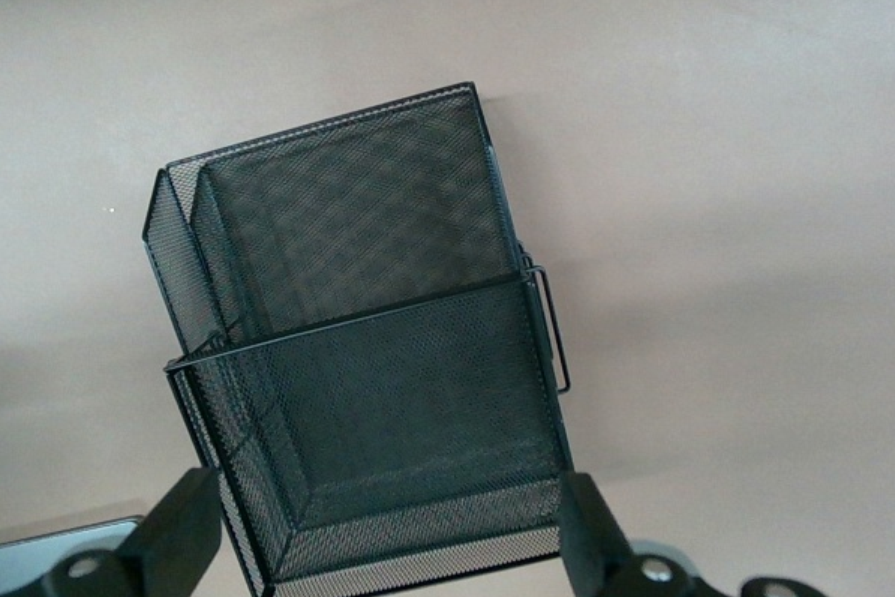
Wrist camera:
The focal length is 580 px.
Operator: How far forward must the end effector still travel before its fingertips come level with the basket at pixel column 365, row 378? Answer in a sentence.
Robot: Ignoring sideways offset, the basket is ahead of the fingertips along the approach axis by 36.6 cm.
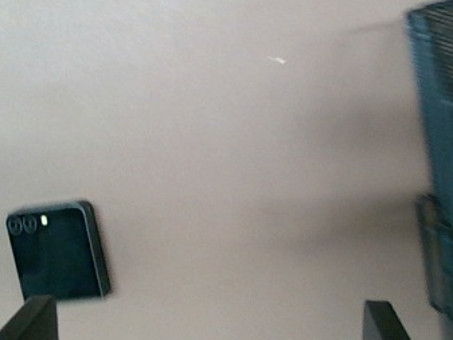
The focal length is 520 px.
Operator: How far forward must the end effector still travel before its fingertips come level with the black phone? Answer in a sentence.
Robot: Ignoring sideways offset, the black phone is ahead of the fingertips along the approach axis by 25.6 cm.
